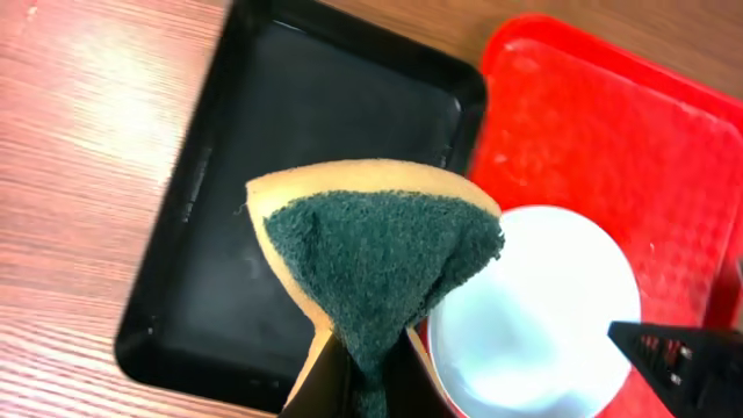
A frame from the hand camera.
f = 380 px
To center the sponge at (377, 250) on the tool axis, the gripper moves 2 millimeters to the right and 30 millimeters up.
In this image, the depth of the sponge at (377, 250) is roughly 79 millimeters.
